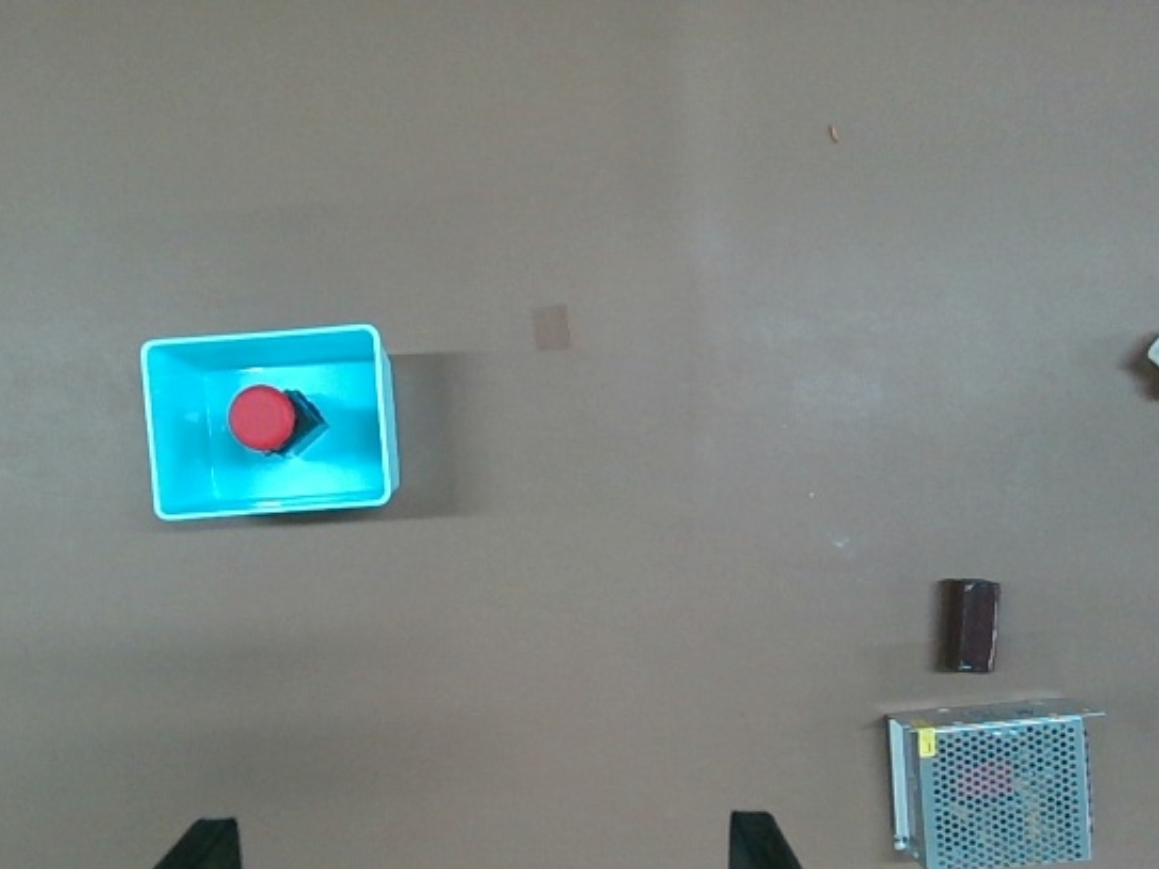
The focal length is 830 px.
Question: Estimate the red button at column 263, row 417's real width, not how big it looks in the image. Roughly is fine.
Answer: 4 cm

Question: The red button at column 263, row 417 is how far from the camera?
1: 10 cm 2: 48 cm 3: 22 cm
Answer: 2

